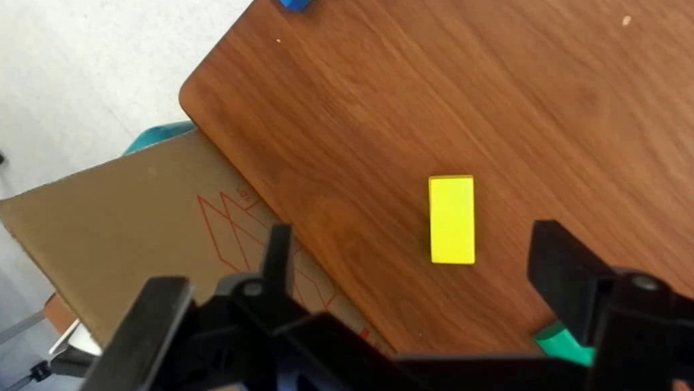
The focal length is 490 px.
the point at 4,312 camera depth - 1.67 m.
the point at 70,81 camera range - 1.40 m.
d(the point at 84,21, the point at 86,77) - 0.15 m.
direct distance the point at 213,135–the point at 319,303 - 0.16 m.
distance between the point at 216,191 and the point at 70,81 - 1.26 m.
the point at 319,303 distance from viewpoint - 0.39 m.
